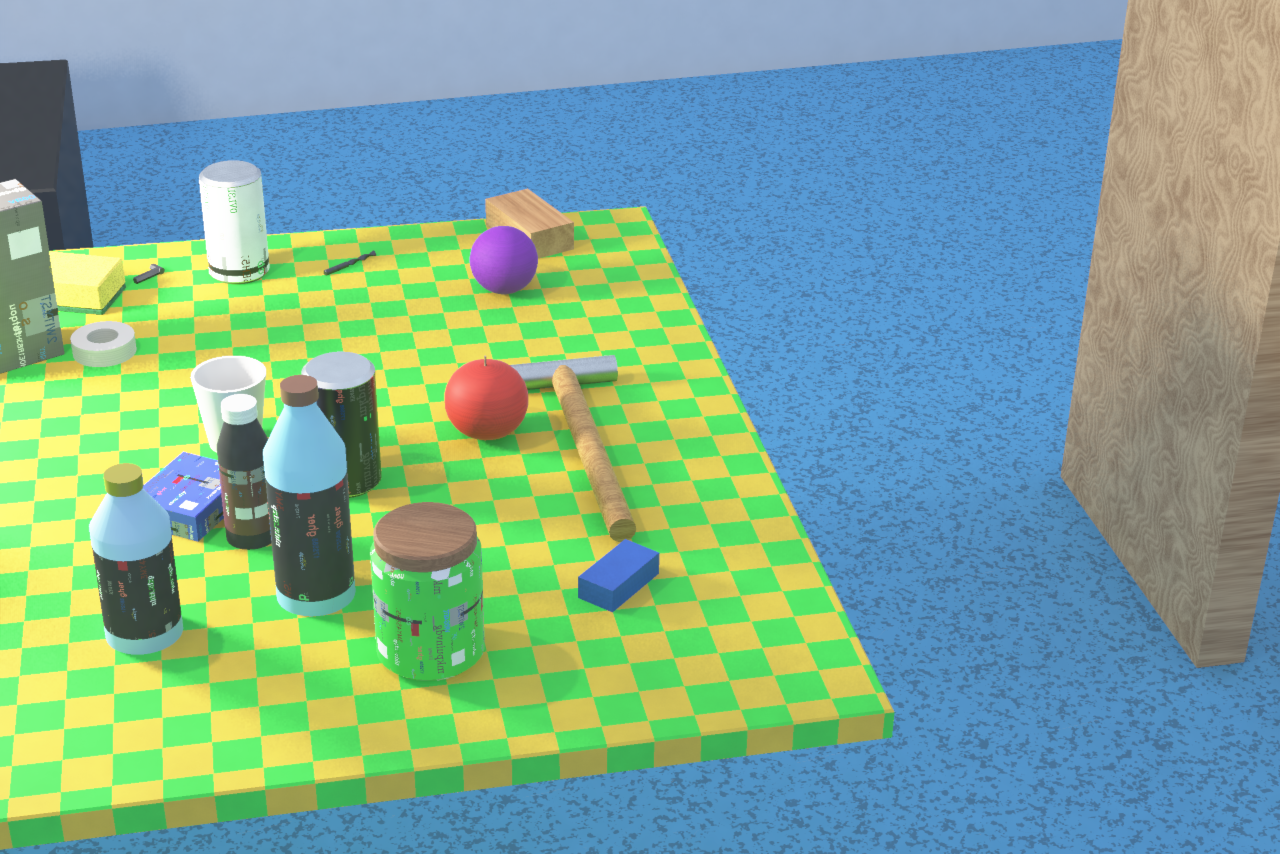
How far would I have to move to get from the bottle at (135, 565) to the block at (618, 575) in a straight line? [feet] Approx. 1.3ft
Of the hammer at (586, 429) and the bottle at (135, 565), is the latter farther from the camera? No
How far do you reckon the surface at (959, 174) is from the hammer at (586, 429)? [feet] Approx. 9.1ft
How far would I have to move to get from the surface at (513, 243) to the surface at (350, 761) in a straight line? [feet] Approx. 2.5ft
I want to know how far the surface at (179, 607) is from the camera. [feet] Approx. 5.5ft
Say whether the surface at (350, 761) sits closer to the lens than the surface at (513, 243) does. Yes
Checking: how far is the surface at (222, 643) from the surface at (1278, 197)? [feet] Approx. 5.2ft
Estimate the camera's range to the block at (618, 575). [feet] Approx. 5.7ft
